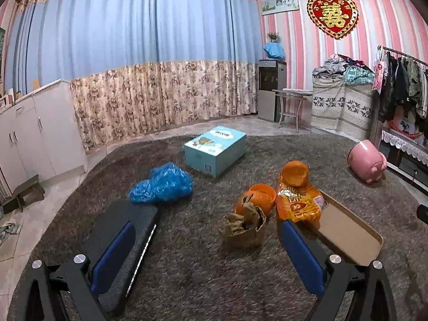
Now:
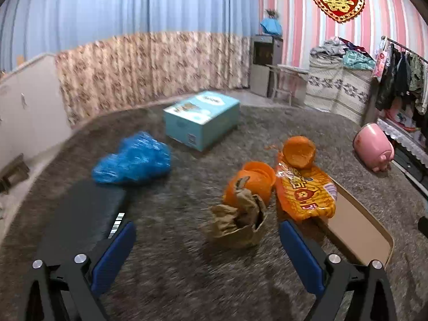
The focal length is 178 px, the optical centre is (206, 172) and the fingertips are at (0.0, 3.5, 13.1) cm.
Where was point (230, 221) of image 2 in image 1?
[239, 225]
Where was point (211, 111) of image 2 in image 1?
[222, 144]
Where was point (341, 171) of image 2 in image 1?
[334, 187]
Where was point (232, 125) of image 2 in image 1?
[241, 154]
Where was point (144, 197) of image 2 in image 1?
[172, 213]
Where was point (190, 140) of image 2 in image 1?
[206, 169]
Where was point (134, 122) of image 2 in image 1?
[156, 153]
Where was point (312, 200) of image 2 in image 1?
[303, 210]
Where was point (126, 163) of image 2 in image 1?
[157, 186]
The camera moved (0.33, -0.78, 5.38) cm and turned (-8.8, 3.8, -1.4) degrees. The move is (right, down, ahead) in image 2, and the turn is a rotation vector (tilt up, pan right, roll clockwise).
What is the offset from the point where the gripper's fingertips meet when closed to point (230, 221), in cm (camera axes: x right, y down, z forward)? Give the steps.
In image 1: (239, 225)
Lens distortion: small
Without the rotation = (239, 225) rotated by (8.8, -3.8, 1.4) degrees = (225, 197)
Disparity in y = 197 - 221 = -24 px
Pixels from centre = 197 - 172 = 25 px
Depth = (focal length * move down - pixels from centre * move ahead) / disparity = (178 * (-0.78) - 25 * 5.38) / (-24) = (-138.84 - 134.5) / (-24) = -273.34 / (-24) = 11.4 cm
Right of the camera: about 1.6 cm
Down from the camera: about 3.3 cm
Offset = (right, down, depth) - fingertips = (1.6, 3.3, 11.4) - (0.0, 3.5, 13.1) = (1.6, -0.2, -1.7) cm
Between the fingers? yes
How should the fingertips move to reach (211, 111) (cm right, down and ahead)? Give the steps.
In image 1: (222, 144)
Lens distortion: small
Without the rotation = (222, 144) rotated by (8.8, -3.8, 1.4) degrees = (212, 115)
Disparity in y = 115 - 111 = 4 px, too small to triangulate
Depth: about 23.8 cm
Right of the camera: about 0.6 cm
Down from the camera: about -8.5 cm
Offset = (right, down, depth) - fingertips = (0.6, -8.5, 23.8) - (0.0, 3.5, 13.1) = (0.6, -12.0, 10.7) cm
Between the fingers? no
